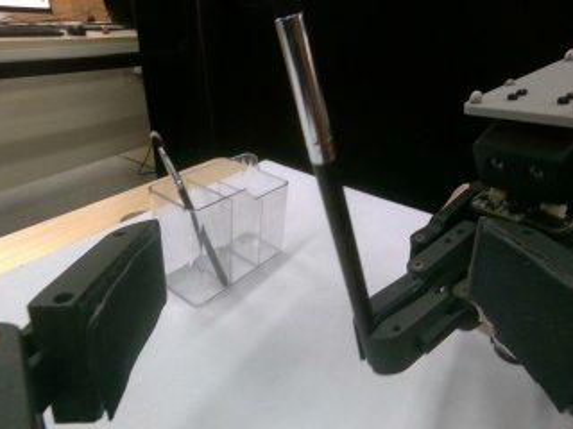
Q1. How far away from the viewer does the spot at pixel (271, 360) sit? Roughly is fine.
A1. 12 inches

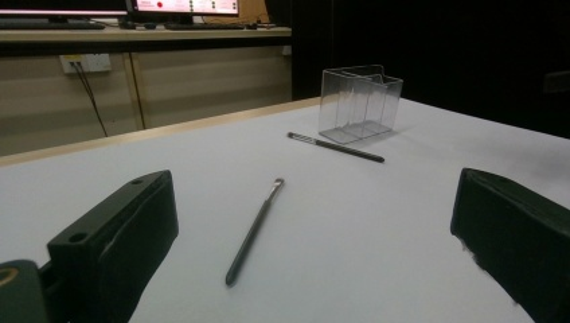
Q2. How far away from the viewer does the spot at pixel (336, 246) sit? Roughly is fine.
A2. 10 inches

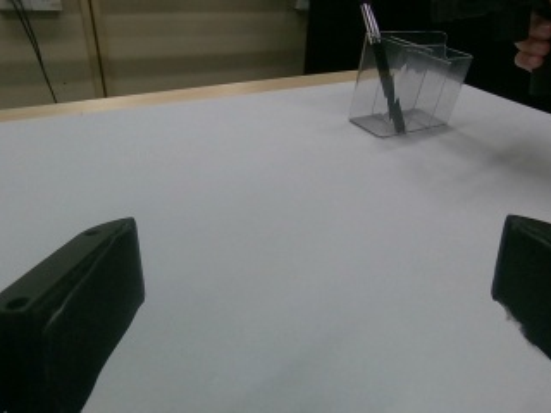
Q3. How far away from the viewer does the spot at pixel (315, 183) sit? Roughly is fine.
A3. 13 inches

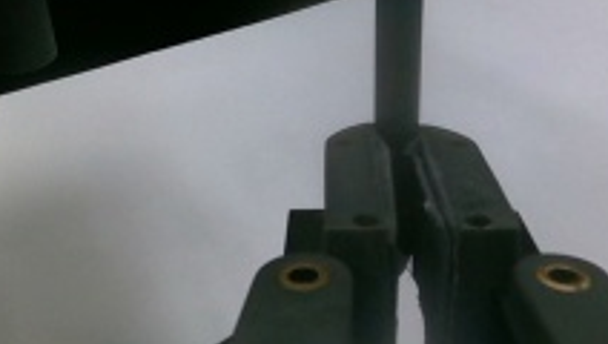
Q4. How far away from the viewer does the spot at pixel (127, 73) sit? Roughly is fine.
A4. 19 inches

